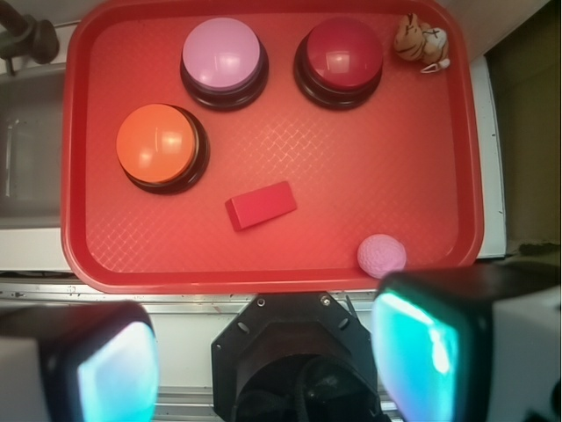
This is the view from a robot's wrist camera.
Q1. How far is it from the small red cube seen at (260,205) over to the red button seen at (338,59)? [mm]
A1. 160

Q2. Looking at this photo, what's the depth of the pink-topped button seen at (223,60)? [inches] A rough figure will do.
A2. 11

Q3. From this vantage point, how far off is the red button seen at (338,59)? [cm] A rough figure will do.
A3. 27

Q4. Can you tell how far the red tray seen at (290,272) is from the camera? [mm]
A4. 292

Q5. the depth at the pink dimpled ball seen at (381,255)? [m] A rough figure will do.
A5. 0.27

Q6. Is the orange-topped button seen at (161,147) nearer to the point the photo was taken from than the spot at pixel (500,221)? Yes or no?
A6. Yes.

